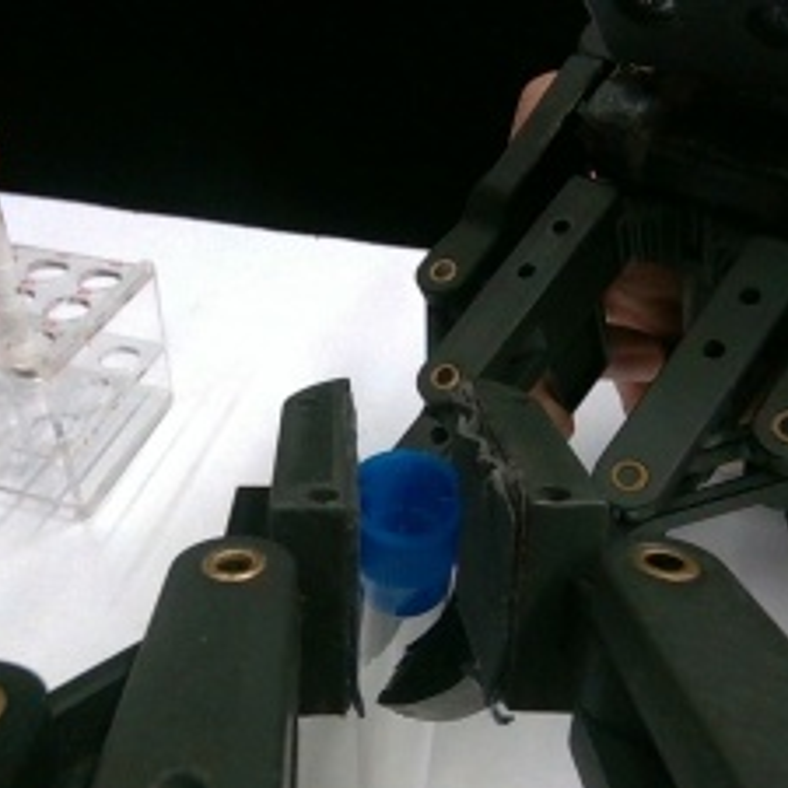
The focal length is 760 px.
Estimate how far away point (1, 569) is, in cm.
27.7
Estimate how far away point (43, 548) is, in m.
0.286
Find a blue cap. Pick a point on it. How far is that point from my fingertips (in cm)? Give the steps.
Where the fingertips would meet: pixel (397, 472), depth ≈ 11.4 cm
Blue cap: pixel (408, 481), depth ≈ 9.5 cm
Ahead = object depth - fingertip depth = 9.5 - 11.4 = -1.9 cm
Right of the fingertips ≈ 0.0 cm
Down from the fingertips ≈ 0.0 cm
Straight-line distance = sqrt(ahead^2 + right^2 + down^2) = sqrt((-1.9)^2 + 0.0^2 + 0.0^2) = 1.9 cm
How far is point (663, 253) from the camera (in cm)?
14.3
